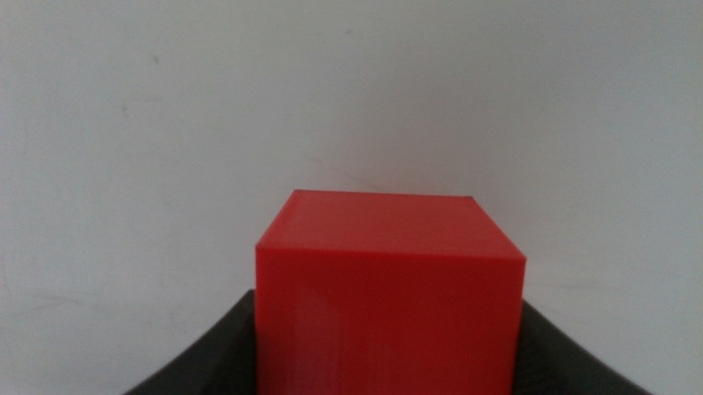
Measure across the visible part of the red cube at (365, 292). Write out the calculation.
Physical span ≈ 5.2 cm
Endpoints: (256, 292), (522, 292)
Span in the image = 522 − 256 = 266 px
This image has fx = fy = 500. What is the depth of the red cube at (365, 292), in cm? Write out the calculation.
Distance from the camera = focal length × physical span / span in the image = 500 × 5.2 / 266 = 9.8 cm
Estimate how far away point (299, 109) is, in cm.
16.3
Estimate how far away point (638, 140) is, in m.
0.157
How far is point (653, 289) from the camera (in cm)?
16.7
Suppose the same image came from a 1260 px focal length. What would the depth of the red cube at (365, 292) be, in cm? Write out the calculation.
Distance from the camera = focal length × physical span / span in the image = 1260 × 5.2 / 266 = 24.6 cm
